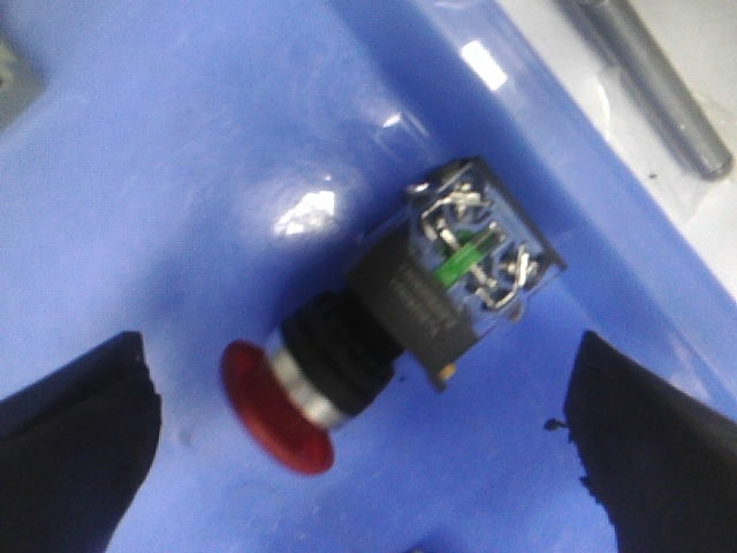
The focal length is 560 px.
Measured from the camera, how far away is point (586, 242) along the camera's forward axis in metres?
0.134

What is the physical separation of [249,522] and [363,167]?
107mm

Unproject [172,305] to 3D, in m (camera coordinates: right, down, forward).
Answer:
(-0.054, 0.015, 0.155)

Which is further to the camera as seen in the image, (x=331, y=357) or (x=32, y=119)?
(x=32, y=119)

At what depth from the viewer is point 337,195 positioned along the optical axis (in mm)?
148

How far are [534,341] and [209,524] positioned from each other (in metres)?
0.107

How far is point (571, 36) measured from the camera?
0.461 ft

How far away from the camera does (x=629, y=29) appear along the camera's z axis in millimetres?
132

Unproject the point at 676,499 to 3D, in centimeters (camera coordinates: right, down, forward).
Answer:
(3.9, 3.1, 7.2)

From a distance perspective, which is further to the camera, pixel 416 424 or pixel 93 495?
pixel 416 424

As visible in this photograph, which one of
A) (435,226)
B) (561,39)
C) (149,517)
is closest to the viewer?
(435,226)

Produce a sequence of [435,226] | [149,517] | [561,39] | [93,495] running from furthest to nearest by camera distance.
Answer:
[149,517] > [561,39] > [435,226] > [93,495]

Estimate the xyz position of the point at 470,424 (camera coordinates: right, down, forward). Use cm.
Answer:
(2.8, 4.8, 15.8)

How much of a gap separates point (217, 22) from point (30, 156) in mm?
61

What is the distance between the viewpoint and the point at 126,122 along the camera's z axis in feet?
0.486

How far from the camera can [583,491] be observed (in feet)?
0.527

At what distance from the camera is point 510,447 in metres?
0.159

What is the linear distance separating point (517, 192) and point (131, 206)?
3.95 inches

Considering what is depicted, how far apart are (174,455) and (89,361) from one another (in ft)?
0.290

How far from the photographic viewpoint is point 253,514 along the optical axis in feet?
0.537

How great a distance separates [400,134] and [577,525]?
12.1cm

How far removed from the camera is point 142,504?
164 millimetres

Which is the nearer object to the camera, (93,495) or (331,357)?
(93,495)
